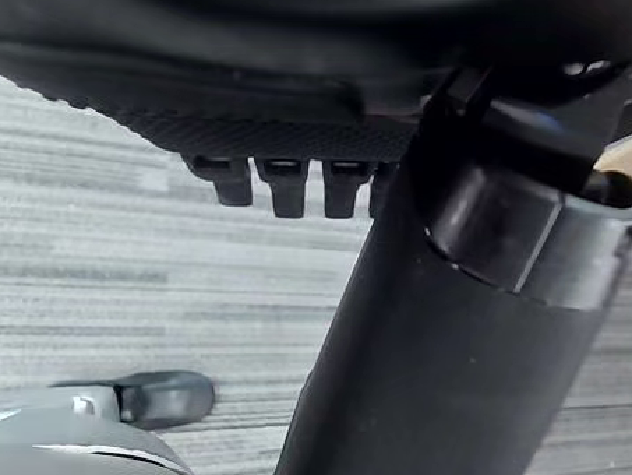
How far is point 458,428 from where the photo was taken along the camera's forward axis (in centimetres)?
5.1

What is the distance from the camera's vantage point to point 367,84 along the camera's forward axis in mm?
52

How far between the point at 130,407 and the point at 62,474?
43.7cm

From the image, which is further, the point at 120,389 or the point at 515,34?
the point at 120,389

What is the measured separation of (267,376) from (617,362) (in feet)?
2.126

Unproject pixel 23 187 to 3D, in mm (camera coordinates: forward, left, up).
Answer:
(581, 374, 61)

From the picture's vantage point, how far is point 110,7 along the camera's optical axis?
4.3cm

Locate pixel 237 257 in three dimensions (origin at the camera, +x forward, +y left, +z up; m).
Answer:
(0.617, 0.112, -0.030)

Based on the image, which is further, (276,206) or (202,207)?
(202,207)

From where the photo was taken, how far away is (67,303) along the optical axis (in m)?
0.554

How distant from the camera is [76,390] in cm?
50.5

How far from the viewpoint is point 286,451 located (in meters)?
0.068

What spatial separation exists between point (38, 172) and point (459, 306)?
66.7cm

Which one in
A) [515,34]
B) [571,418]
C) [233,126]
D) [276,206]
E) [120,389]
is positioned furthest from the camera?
[571,418]

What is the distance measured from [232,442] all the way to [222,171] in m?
0.531

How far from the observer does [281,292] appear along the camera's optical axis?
0.618 m

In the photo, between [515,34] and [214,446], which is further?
[214,446]

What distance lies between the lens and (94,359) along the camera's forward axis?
0.543 metres

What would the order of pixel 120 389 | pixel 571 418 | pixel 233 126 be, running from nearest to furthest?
pixel 233 126
pixel 120 389
pixel 571 418

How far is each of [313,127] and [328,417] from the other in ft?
0.150

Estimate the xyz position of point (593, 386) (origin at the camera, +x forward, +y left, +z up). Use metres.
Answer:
(0.698, -0.500, -0.267)

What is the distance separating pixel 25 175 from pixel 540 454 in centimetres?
86.5

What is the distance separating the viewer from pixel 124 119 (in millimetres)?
77
